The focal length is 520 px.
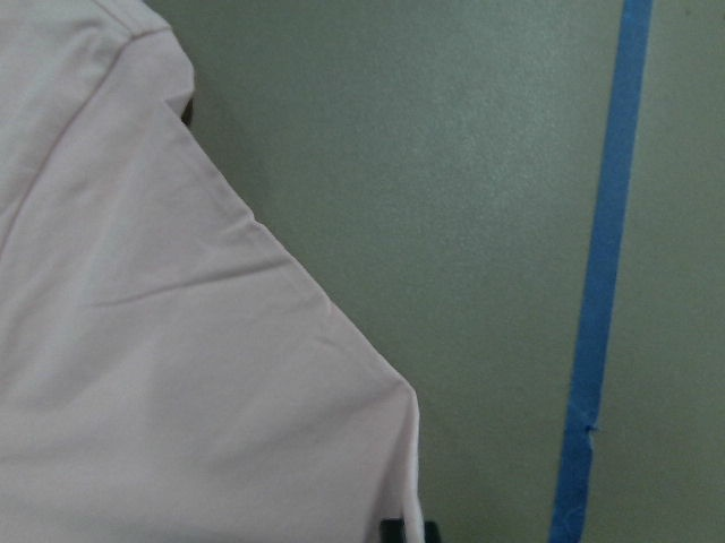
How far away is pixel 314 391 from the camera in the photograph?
16.9cm

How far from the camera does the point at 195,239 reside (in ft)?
0.58

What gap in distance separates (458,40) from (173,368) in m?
0.15

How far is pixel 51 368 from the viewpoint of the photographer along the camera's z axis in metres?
0.17

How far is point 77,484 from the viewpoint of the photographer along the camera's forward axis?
16.4cm

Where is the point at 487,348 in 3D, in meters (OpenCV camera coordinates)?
(0.041, 0.026, 0.173)

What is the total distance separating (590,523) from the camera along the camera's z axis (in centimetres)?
16.6

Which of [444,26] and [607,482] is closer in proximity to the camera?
[607,482]

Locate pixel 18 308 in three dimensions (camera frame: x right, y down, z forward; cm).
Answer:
(-11.4, 1.3, 17.2)

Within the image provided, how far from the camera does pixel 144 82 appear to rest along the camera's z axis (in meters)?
0.18

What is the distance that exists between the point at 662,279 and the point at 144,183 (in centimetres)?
17.9

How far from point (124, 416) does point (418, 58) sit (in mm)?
158

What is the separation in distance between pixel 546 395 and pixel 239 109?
143mm

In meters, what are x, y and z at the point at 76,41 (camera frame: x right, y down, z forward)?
(-0.103, -0.082, 0.186)

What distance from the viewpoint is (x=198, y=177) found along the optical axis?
18.0cm

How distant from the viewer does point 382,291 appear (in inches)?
6.91

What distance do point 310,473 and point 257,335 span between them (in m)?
0.05

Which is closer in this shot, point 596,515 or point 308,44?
point 596,515

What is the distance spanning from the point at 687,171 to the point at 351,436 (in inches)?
5.79

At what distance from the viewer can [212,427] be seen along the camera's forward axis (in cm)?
16.8
